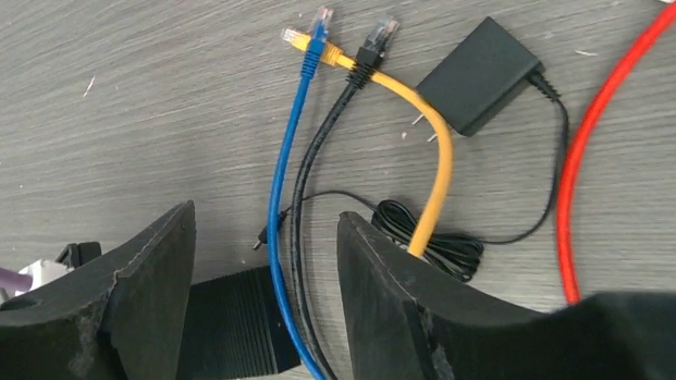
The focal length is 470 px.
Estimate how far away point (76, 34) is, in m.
0.459
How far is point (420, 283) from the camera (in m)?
0.085
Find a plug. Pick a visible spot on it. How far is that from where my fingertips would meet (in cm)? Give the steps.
Where the fingertips would meet: pixel (260, 217), depth: about 14.9 cm
Plug: pixel (490, 66), depth: about 22.4 cm
Ahead = object depth - fingertip depth = 22.4 - 14.9 = 7.5 cm
Right of the fingertips: about 10.8 cm
Down from the fingertips: about -6.3 cm
Total distance = sqrt(ahead^2 + right^2 + down^2) = sqrt(7.5^2 + 10.8^2 + (-6.3)^2) = 14.6 cm
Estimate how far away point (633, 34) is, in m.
0.212
